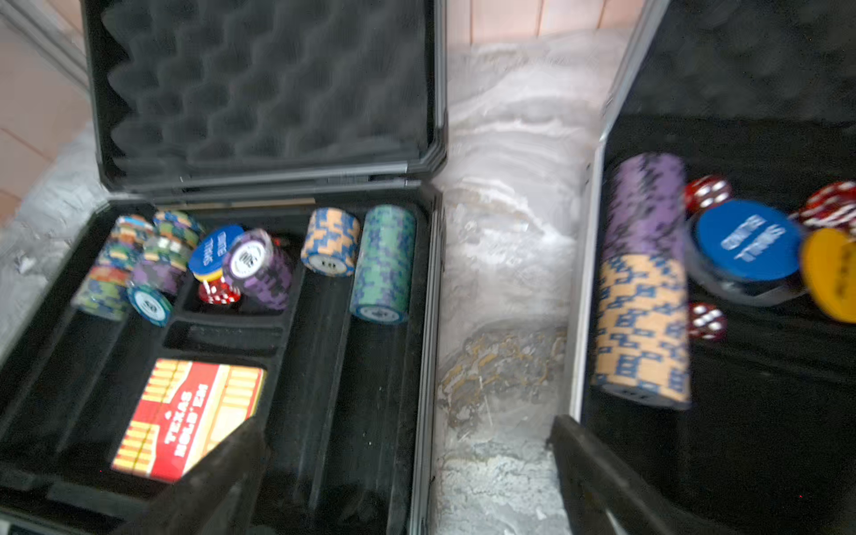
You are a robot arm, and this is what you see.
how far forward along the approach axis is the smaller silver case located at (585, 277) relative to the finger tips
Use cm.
roughly 9.6 cm
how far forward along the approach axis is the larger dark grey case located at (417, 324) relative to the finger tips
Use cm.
roughly 8.8 cm
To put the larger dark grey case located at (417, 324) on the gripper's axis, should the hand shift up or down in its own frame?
down
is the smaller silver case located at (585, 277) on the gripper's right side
yes
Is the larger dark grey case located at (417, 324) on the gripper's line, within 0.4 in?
no
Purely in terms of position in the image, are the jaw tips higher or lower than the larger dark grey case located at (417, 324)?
lower
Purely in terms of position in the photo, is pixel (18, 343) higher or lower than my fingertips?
higher
